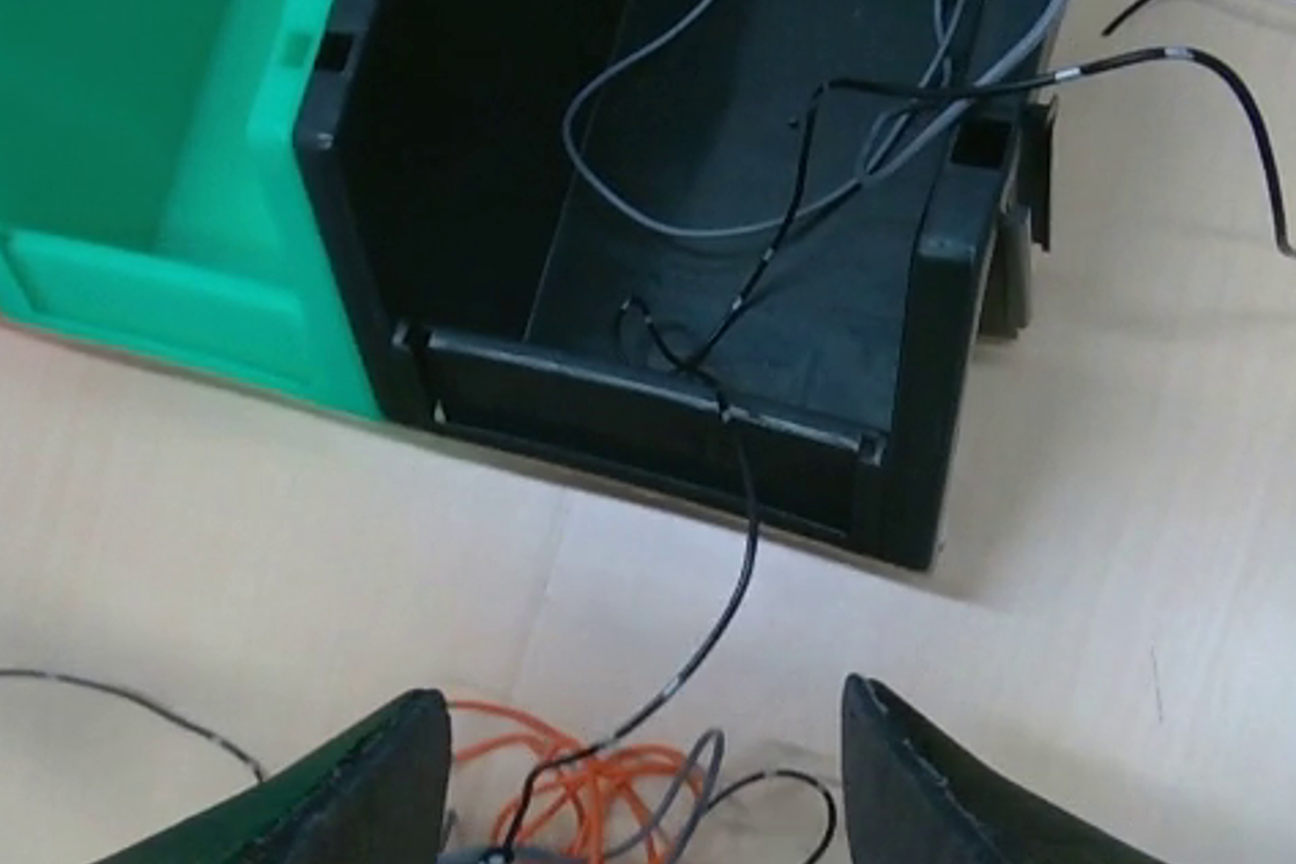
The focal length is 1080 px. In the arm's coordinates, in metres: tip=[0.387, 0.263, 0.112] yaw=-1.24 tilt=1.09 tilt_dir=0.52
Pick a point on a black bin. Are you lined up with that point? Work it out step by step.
Black bin: pixel (758, 263)
Where the gripper would land if lowered straight down: (792, 731)
Offset right in the picture ≈ -0.002 m
Offset up in the picture ≈ 0.100 m
Picture right, in the arm's axes = (cos(yaw), sin(yaw)) = (cos(-1.24), sin(-1.24)) = (0.325, -0.946)
Picture up, in the arm's axes = (-sin(yaw), cos(yaw)) = (0.946, 0.325)
Move = offset right · picture right + offset up · picture up = -0.002 · (0.325, -0.946) + 0.100 · (0.946, 0.325) = (0.094, 0.034) m
Target = tip + move = (0.387, 0.263) + (0.094, 0.034) = (0.481, 0.297) m
Distance to move = √(0.094² + 0.034²) = 0.100 m
Lined up (within 0.02 m)? 0.100 ≥ 0.02, so no
